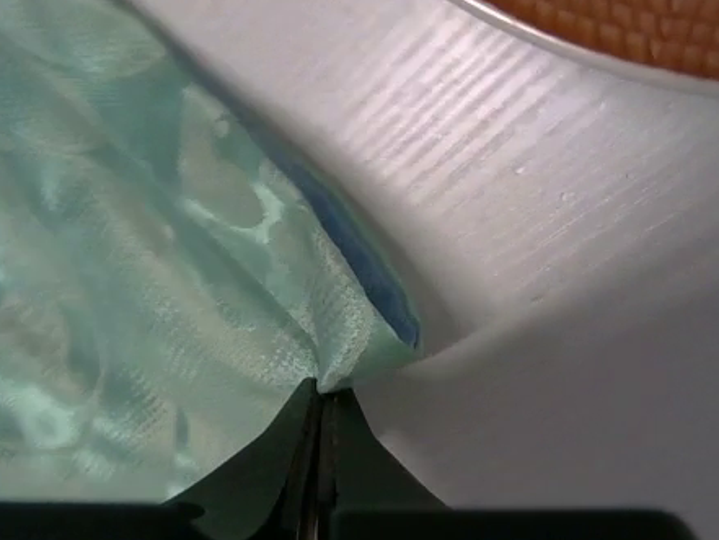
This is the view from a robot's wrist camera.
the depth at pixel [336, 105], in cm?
14.2
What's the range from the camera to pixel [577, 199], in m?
0.127
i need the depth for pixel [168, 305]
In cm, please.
15.6
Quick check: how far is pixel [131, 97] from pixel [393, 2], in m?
0.065
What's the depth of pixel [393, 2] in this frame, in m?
0.132
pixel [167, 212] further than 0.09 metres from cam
yes
